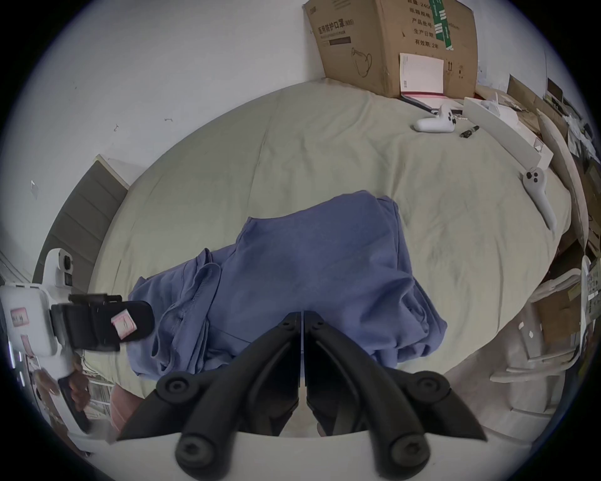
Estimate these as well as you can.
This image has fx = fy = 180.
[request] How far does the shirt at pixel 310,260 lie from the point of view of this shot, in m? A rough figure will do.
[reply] 0.17 meters
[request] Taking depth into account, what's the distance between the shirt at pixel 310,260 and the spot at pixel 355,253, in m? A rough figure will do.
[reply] 0.04 meters
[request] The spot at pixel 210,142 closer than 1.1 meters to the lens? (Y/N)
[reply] Y
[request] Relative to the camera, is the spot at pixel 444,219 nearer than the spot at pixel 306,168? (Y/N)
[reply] Y
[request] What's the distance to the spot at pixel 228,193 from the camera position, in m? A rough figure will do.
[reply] 0.31 meters
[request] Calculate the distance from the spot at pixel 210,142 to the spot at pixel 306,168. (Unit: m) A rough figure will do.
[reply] 0.47 meters
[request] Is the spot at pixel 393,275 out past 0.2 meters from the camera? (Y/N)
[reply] N
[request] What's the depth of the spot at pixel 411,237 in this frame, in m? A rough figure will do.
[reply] 0.17 meters
